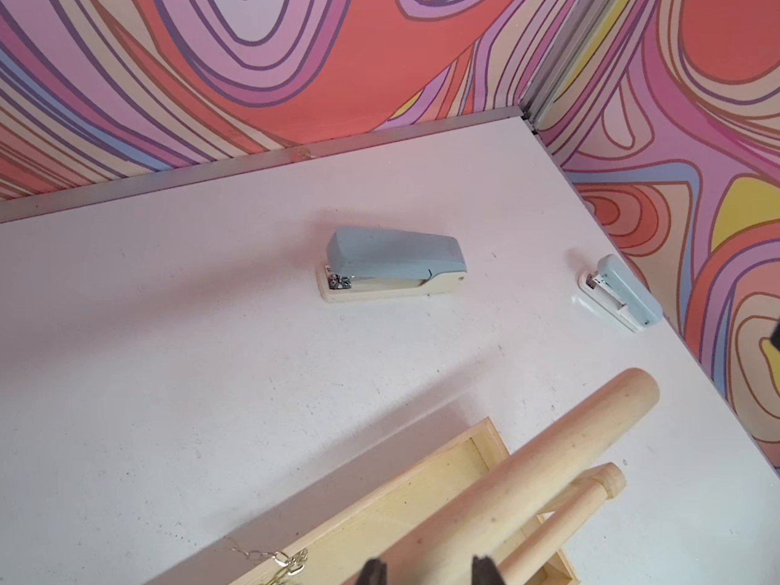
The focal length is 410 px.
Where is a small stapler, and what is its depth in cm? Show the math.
Location: (382, 264)
Edges: (323, 266), (462, 254)
Span in pixels = sqrt((462 - 323)^2 + (266 - 254)^2) = 140 px
Real span ≈ 14.0 cm
Depth = focal length * real span / span in pixels = 410 * 14.0 / 140 = 41.0 cm
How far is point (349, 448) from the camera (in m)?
0.36
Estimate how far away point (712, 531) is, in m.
0.47
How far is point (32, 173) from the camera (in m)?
0.35
